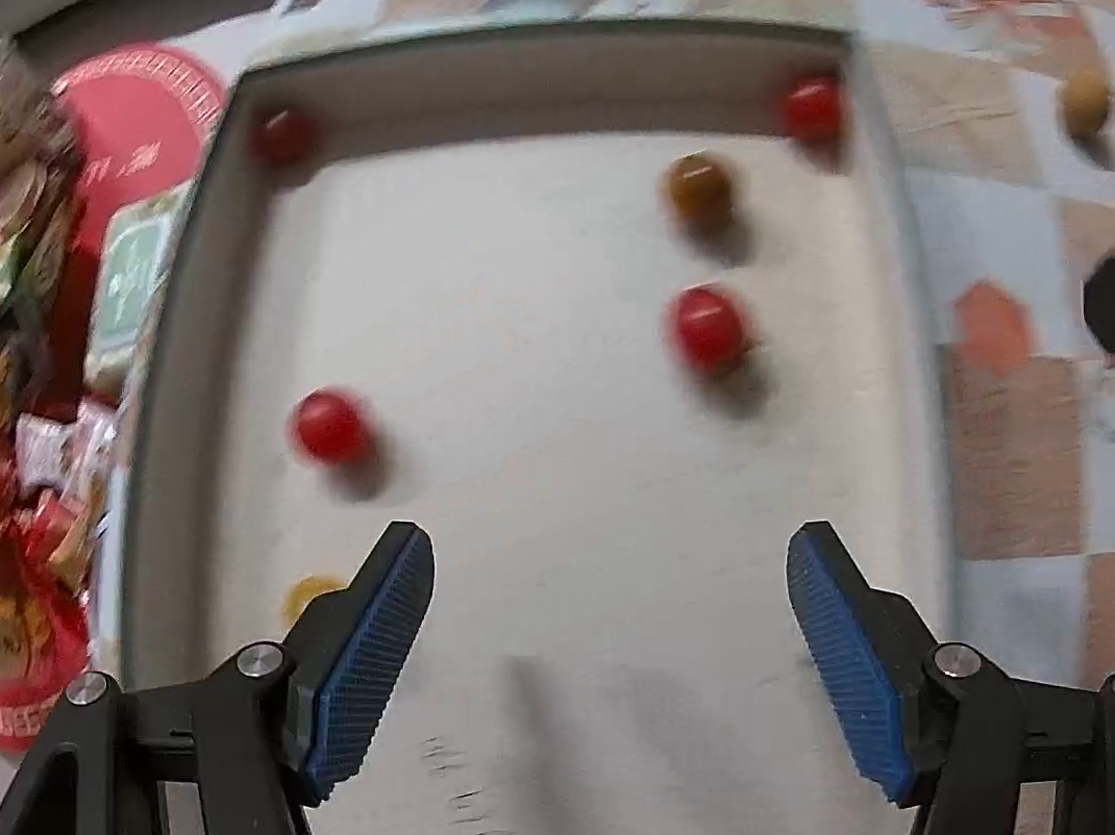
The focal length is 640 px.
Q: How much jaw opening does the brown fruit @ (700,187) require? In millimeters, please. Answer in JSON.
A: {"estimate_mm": 19}
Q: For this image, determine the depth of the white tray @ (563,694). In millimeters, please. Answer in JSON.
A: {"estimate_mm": 148}
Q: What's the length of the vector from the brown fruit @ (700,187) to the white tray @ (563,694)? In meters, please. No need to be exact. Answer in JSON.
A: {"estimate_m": 0.14}
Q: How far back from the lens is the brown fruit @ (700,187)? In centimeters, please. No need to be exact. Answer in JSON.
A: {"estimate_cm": 17}
